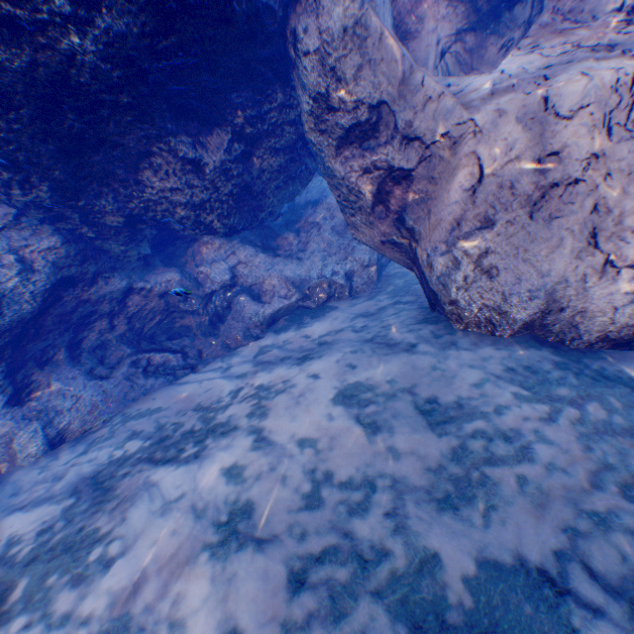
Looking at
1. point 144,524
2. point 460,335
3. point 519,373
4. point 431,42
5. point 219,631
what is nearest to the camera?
point 219,631

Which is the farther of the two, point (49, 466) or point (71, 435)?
point (71, 435)

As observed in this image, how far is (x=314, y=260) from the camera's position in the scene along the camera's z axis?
6668 millimetres

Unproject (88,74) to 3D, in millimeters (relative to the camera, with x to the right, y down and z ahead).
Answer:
(-2236, -2371, 3104)

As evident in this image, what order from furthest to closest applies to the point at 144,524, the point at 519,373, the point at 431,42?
the point at 431,42 > the point at 519,373 > the point at 144,524

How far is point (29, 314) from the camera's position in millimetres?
4559

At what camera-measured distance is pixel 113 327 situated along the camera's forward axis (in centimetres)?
573

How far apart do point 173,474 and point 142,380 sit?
2.85 m

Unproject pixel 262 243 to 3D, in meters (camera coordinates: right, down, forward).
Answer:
(-1.20, -1.61, 6.91)

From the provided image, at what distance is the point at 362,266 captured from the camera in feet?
21.4

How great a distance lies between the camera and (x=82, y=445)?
14.0ft

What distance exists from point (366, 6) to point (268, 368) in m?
4.46

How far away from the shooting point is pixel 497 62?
4.94 m

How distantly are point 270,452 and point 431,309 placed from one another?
296 centimetres

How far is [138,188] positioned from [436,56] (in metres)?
4.87

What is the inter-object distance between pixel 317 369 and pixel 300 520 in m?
1.84

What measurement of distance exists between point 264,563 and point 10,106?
4.64 metres

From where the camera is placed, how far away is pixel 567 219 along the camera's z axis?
3.38 meters

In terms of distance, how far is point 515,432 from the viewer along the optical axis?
2773 millimetres

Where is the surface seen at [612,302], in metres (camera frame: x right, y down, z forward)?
(3.11, -0.15, 3.33)

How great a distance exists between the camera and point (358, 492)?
2.43 meters

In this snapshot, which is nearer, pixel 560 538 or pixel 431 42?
pixel 560 538

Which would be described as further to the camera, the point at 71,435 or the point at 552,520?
the point at 71,435
